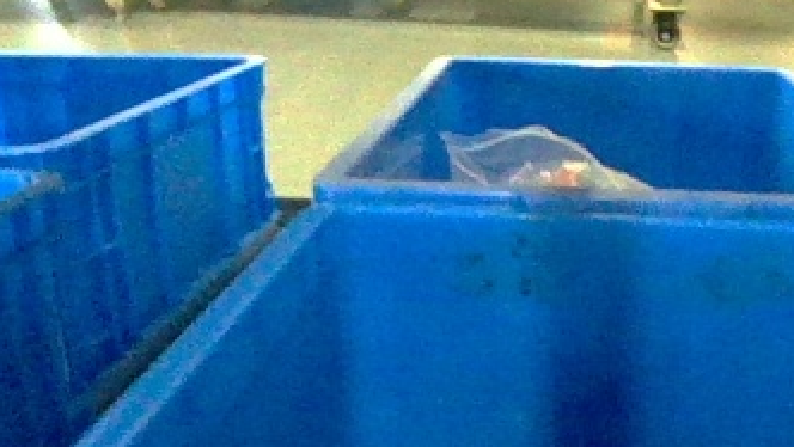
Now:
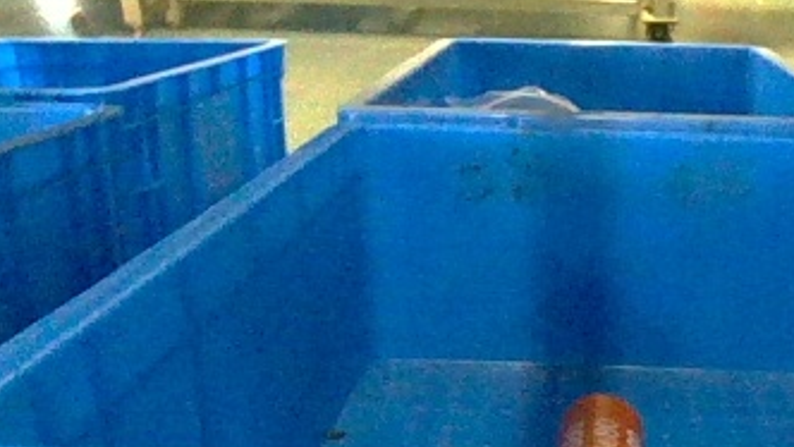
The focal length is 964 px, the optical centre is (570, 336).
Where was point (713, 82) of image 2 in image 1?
[736, 114]
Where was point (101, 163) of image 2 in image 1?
[34, 247]
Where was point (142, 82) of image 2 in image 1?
[90, 132]
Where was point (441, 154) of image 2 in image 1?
[434, 242]
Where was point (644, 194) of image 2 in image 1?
[672, 290]
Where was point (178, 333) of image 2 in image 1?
out of view
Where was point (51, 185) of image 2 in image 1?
out of view
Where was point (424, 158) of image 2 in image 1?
[414, 247]
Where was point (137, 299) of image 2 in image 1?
out of view
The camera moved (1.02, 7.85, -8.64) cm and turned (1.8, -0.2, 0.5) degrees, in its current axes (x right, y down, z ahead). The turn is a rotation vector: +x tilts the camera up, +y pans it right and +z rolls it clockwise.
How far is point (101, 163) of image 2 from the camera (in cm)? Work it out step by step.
Same point in image 1: (34, 247)
Lens distortion: small
Corrected for the turn = (34, 247) rotated by (-1.8, 0.2, -0.5) degrees = (39, 282)
Shift in y = 282 − 163 = 119 px
Pixels from centre = 282 − 336 = -54 px
Depth = (focal length × move down − pixels from centre × move ahead) / shift = (964 × 7.85 − (-54) × (-8.64)) / 119 = (7567.4 − 466.56) / 119 = 7100.84 / 119 = 59.7 cm
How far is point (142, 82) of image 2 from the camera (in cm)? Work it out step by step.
Same point in image 1: (90, 132)
Lens distortion: small
Corrected for the turn = (90, 132) rotated by (-1.8, 0.2, -0.5) degrees = (95, 168)
Shift in y = 168 − 82 = 86 px
Pixels from centre = 168 − 336 = -168 px
Depth = (focal length × move down − pixels from centre × move ahead) / shift = (964 × 7.85 − (-168) × (-8.64)) / 86 = (7567.4 − 1451.52) / 86 = 6115.88 / 86 = 71.1 cm
